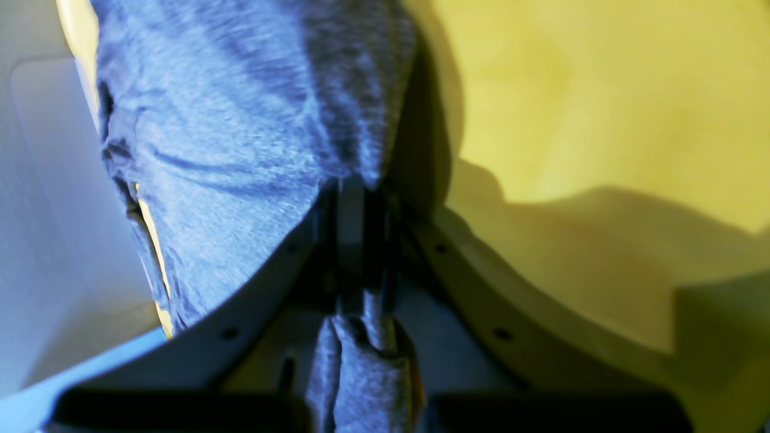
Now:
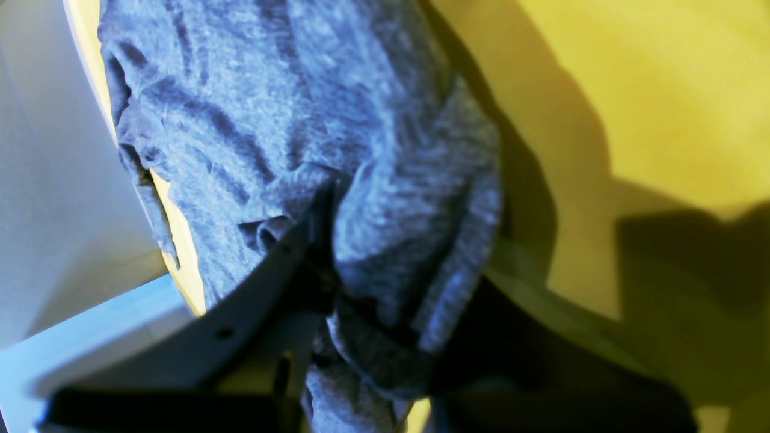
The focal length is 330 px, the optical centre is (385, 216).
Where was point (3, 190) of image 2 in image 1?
[13, 241]
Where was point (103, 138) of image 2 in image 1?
[108, 192]
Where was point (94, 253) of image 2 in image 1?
[91, 303]
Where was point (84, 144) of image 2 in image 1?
[91, 198]
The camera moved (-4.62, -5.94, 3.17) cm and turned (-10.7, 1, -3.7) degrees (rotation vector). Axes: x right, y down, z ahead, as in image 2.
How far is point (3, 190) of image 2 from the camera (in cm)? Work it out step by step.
In image 1: (13, 241)
Lens distortion: too large to triangulate
Depth ~ 50.3 cm
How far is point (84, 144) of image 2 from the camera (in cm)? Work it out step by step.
In image 1: (91, 198)
Lens distortion: small
With the camera's turn undone = (91, 198) rotated by (10.7, -1, 3.7) degrees = (74, 114)
Parallax in y = 114 - 144 = -30 px
Pixels from centre = 114 - 216 = -102 px
Depth = (focal length * move down - pixels from centre * move ahead) / parallax = (330 * (-5.94) - (-102) * 3.17) / (-30) = (-1960.2 - (-323.34)) / (-30) = -1636.86 / (-30) = 54.6 cm
